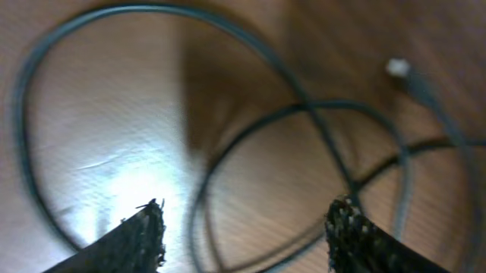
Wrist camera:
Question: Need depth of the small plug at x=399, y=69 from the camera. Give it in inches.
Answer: 5.3 in

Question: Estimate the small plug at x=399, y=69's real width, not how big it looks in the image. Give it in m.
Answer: 0.011 m

